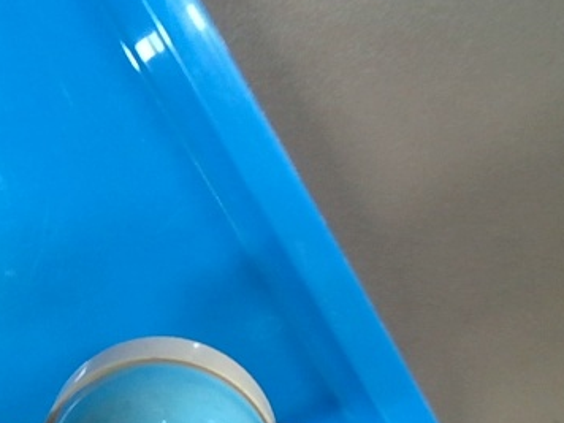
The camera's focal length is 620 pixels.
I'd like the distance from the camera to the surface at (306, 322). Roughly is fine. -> The surface at (306, 322) appears at a camera distance of 0.21m.
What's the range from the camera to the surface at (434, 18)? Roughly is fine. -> The surface at (434, 18) appears at a camera distance of 0.21m.
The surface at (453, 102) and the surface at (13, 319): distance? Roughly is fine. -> The segment joining the surface at (453, 102) and the surface at (13, 319) has a length of 0.17m.
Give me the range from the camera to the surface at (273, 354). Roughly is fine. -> From where the picture was taken, the surface at (273, 354) is about 0.22m away.
